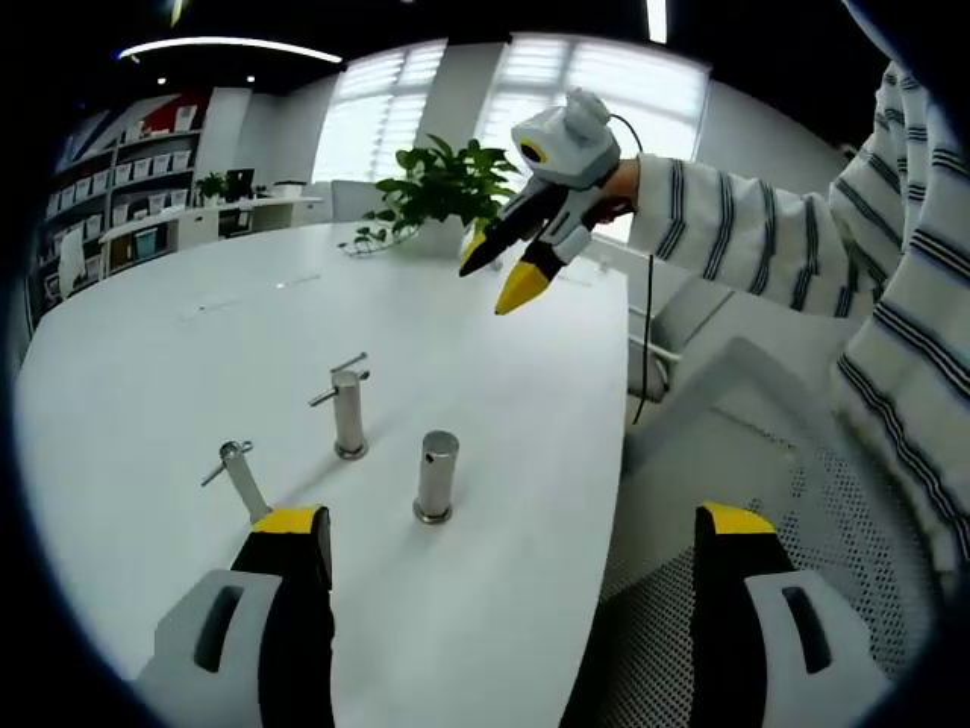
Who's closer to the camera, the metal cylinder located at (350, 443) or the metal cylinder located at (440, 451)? The metal cylinder located at (440, 451)
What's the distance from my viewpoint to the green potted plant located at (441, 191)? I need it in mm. 764 mm
